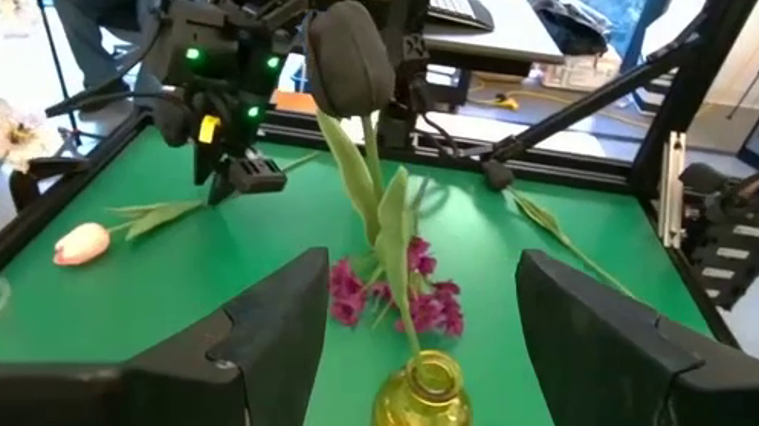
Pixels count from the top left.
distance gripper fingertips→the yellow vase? Approx. 21.1 centimeters
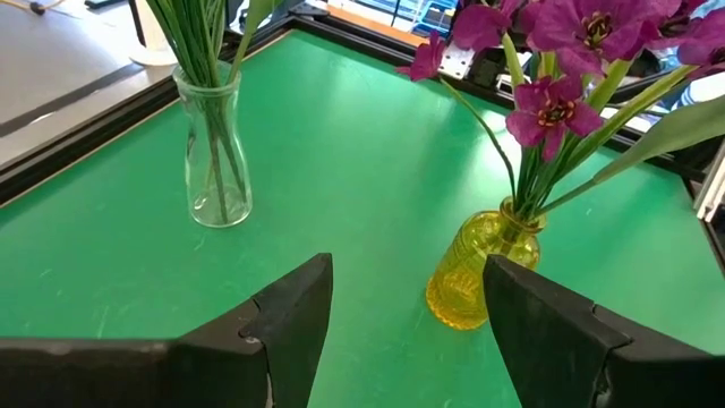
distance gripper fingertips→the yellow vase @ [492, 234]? Approx. 17.6 centimeters
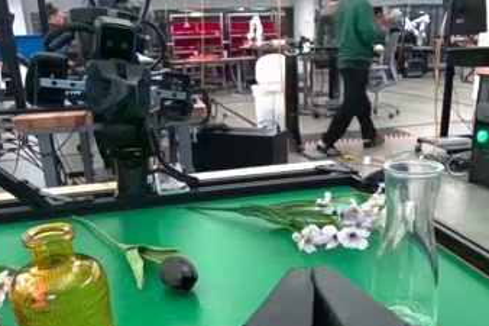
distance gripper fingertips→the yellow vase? Approx. 25.9 centimeters
